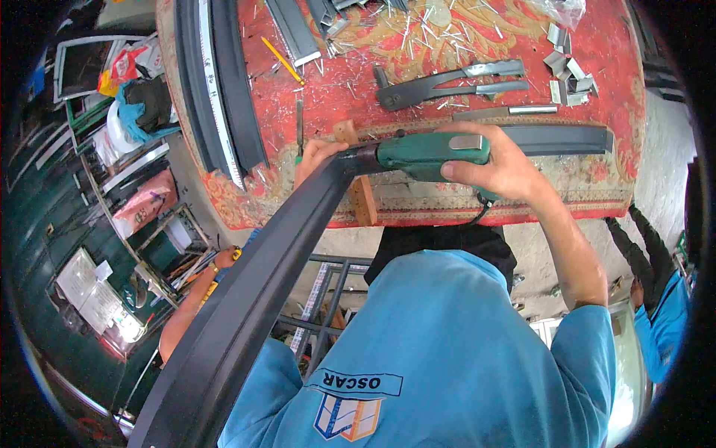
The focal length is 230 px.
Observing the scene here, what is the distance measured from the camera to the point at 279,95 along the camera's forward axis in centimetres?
39.3

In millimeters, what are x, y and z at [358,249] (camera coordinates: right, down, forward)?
(31, 247, 1634)

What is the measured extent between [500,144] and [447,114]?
158mm

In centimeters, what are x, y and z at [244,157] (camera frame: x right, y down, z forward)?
(-24.0, -12.5, 45.0)

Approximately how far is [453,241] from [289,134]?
18.59 inches

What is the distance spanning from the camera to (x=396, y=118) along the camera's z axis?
0.366 metres

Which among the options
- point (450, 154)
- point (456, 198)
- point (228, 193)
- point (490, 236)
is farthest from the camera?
point (228, 193)

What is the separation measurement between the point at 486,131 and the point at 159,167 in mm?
2595

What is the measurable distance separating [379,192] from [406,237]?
0.721 ft

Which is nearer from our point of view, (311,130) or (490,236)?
(311,130)

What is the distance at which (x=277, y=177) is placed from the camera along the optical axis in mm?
511

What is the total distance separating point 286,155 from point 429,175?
0.327 metres

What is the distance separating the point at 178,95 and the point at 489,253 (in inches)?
36.44

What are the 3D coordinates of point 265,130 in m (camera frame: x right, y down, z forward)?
(-0.193, -0.184, 0.449)

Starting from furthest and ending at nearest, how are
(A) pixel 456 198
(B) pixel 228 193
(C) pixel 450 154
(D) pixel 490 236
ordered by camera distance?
(B) pixel 228 193 > (D) pixel 490 236 > (A) pixel 456 198 > (C) pixel 450 154

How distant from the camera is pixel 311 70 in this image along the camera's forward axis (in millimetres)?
351

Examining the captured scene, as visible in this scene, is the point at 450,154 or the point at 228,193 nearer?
the point at 450,154

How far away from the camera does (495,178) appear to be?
20.5cm

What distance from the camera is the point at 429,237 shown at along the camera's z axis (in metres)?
0.597

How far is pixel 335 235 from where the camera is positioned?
1618 mm

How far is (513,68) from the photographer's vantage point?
23.0 centimetres

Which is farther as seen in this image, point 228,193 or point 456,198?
point 228,193

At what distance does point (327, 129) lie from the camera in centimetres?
41.2
